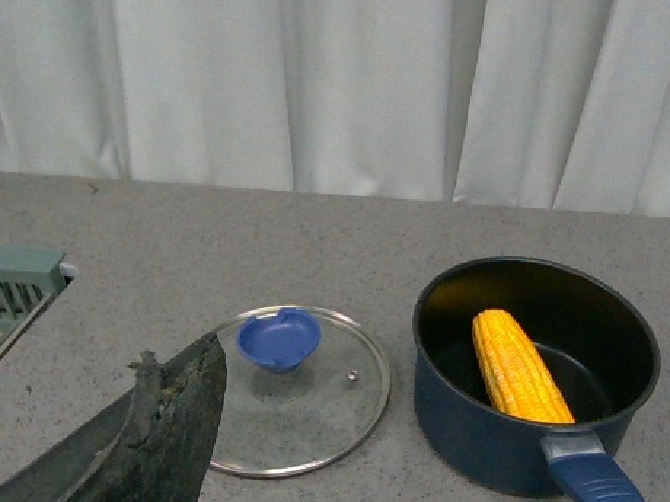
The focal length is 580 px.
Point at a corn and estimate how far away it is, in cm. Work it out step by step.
Position in the image: (519, 381)
Opposite edges: (489, 389), (541, 359)
Span in the image = sqrt((541 - 489)^2 + (389 - 359)^2) = 60 px
True span: about 4.4 cm
Distance from the camera = focal length * true span / span in the image = 580 * 4.4 / 60 = 42.5 cm
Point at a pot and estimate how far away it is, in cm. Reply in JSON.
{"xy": [596, 345], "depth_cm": 46.2}
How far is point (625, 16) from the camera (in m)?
0.58
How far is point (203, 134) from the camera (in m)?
0.68
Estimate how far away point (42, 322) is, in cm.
51.0
